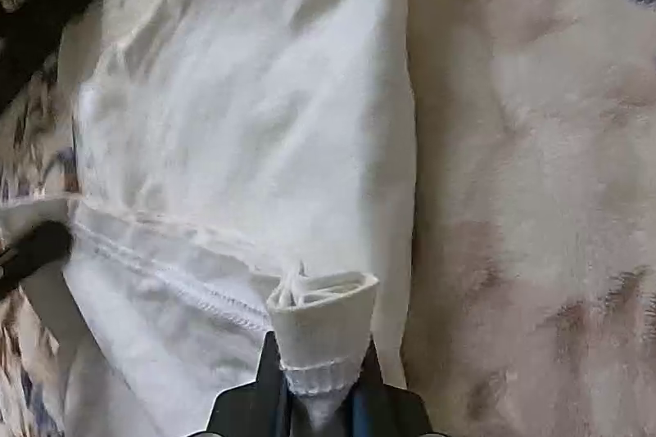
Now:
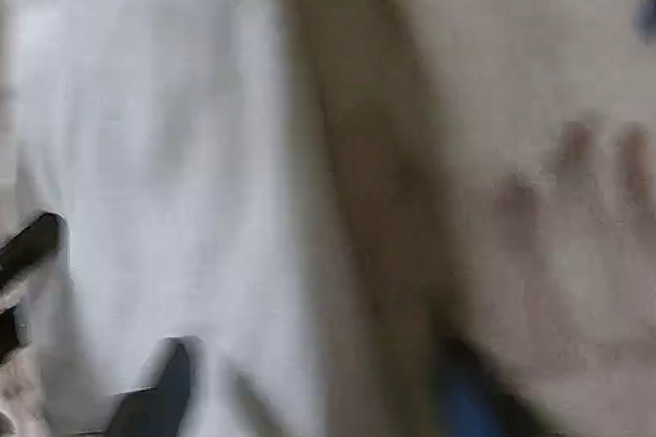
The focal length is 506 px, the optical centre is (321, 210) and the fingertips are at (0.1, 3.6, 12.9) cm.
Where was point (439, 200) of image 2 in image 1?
[508, 307]
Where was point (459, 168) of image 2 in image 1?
[529, 285]
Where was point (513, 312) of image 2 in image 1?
[545, 405]
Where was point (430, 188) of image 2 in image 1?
[503, 296]
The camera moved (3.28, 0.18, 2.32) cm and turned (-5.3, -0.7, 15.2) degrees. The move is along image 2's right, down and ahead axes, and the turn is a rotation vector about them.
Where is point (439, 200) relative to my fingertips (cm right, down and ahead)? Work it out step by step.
Same point in image 1: (508, 307)
Lens distortion: too large to triangulate
Estimated depth ~ 12.2 cm
Right of the camera = (x - centre x) * depth / focal length = (439 - 321) * 12.2 / 506 = 2.8 cm
Down from the camera = (y - centre y) * depth / focal length = (200 - 210) * 12.2 / 506 = -0.2 cm
Offset = (right, down, depth) - fingertips = (2.8, -0.2, 12.2) - (0.1, 3.6, 12.9) = (2.7, -3.8, -0.7) cm
Would the fingertips close on that exact spot? no
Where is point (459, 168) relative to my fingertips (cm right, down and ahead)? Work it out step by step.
Same point in image 1: (529, 285)
Lens distortion: too large to triangulate
Estimated depth ~ 11.7 cm
Right of the camera = (x - centre x) * depth / focal length = (459 - 321) * 11.7 / 506 = 3.2 cm
Down from the camera = (y - centre y) * depth / focal length = (168 - 210) * 11.7 / 506 = -1.0 cm
Offset = (right, down, depth) - fingertips = (3.2, -1.0, 11.7) - (0.1, 3.6, 12.9) = (3.1, -4.6, -1.2) cm
Would the fingertips close on that exact spot? no
